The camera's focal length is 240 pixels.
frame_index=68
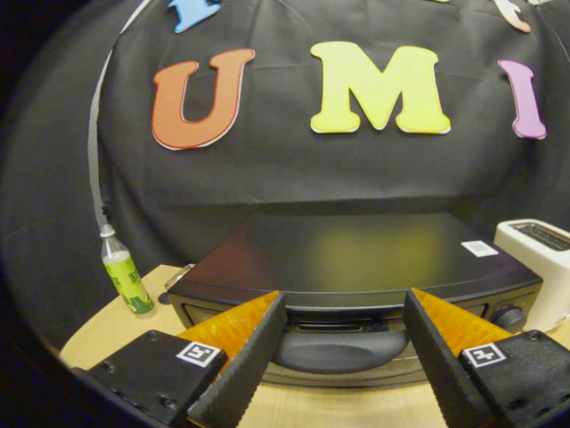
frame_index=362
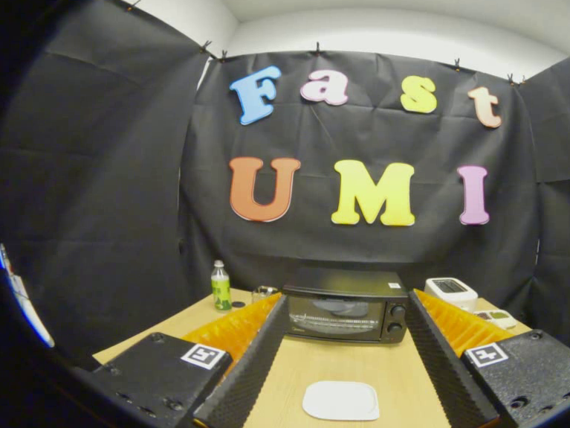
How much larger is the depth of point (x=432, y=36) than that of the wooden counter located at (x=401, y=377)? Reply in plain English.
The depth offset of point (x=432, y=36) relative to the wooden counter located at (x=401, y=377) is 54.3 centimeters.
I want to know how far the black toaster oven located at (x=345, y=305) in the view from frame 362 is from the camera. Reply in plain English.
Seen from the camera, the black toaster oven located at (x=345, y=305) in the view from frame 362 lies at a depth of 52.3 centimeters.
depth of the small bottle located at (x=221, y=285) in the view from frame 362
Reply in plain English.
The camera sees the small bottle located at (x=221, y=285) in the view from frame 362 at a depth of 74.0 centimeters.
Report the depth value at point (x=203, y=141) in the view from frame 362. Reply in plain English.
Along the camera's viewing axis, point (x=203, y=141) in the view from frame 362 is 109.6 centimeters out.
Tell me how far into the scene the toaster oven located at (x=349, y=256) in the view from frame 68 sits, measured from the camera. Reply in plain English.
Along the camera's viewing axis, the toaster oven located at (x=349, y=256) in the view from frame 68 is 21.6 centimeters out.
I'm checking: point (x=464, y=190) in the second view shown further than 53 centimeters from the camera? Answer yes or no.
Yes.
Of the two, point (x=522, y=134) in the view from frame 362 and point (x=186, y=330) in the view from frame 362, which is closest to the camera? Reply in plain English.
Of point (x=186, y=330) in the view from frame 362 and point (x=522, y=134) in the view from frame 362, the one nearer the lens is point (x=186, y=330) in the view from frame 362.
